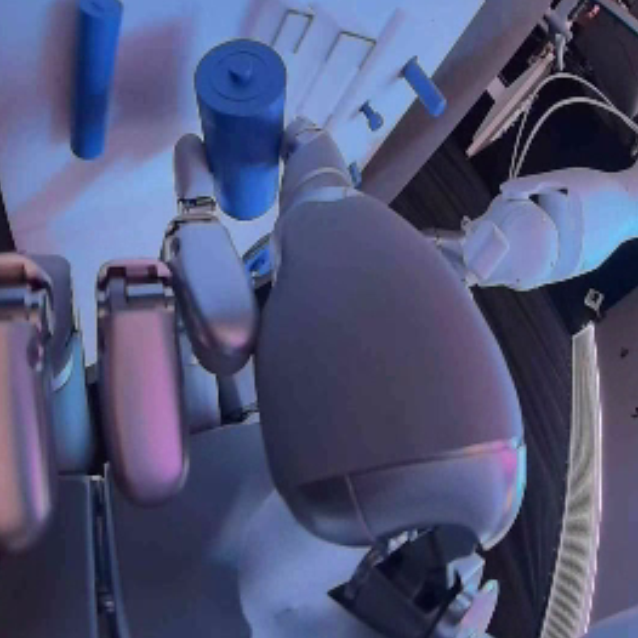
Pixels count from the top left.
For this image, determine the depth of pixel x=542, y=360.
[A] 117 inches
[B] 75 inches
-> B
closest to cam between pixel x=542, y=408 and the slim blue peg at x=95, y=73?
[A] pixel x=542, y=408
[B] the slim blue peg at x=95, y=73
-> B
depth of pixel x=66, y=163
[A] 9 inches
[B] 4 inches
[C] 6 inches
[D] 3 inches
-> B
So is pixel x=161, y=61 further from the camera than 7 inches, would you say?
[A] No
[B] Yes
-> A
Is the camera closer to pixel x=40, y=78 than to pixel x=498, y=59?
[A] Yes
[B] No
-> A
Estimate depth: pixel x=13, y=3.
[A] 1 inch
[B] 2 inches
-> B
Kindly provide the distance between the slim blue peg at x=95, y=73 and pixel x=498, y=59.
[A] 48 inches
[B] 26 inches
[C] 90 inches
-> B
